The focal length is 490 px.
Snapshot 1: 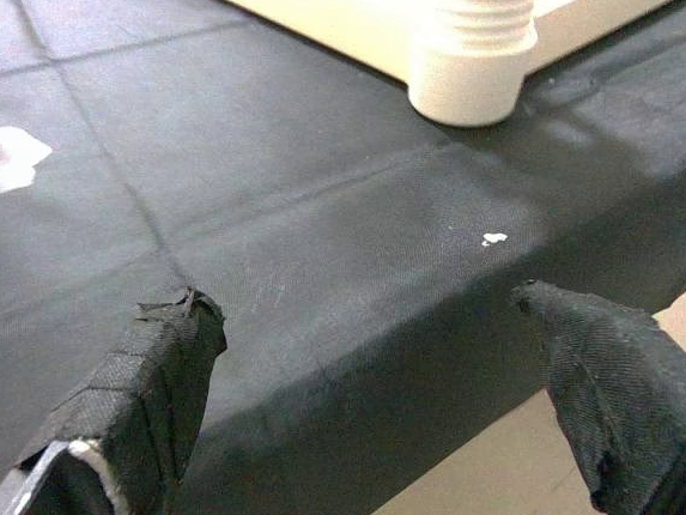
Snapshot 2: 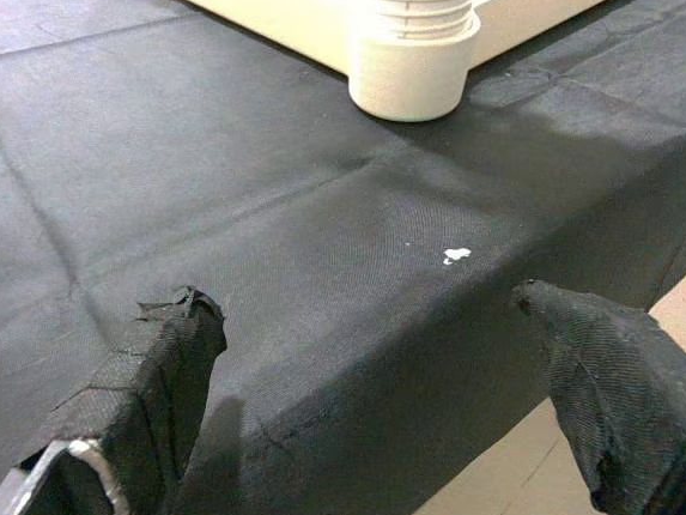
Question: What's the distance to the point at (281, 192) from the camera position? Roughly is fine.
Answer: approximately 20 centimeters

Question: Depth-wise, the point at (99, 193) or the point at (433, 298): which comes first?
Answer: the point at (433, 298)

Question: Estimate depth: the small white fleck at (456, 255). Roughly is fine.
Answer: approximately 18 centimeters

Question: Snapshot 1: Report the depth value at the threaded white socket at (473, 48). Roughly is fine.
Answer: approximately 22 centimeters

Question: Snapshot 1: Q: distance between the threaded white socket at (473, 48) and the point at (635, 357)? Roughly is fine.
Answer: approximately 18 centimeters

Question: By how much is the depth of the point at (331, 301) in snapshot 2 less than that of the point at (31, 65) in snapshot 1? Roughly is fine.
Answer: 13 centimeters

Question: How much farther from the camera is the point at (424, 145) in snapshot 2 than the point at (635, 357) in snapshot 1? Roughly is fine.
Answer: 15 centimeters

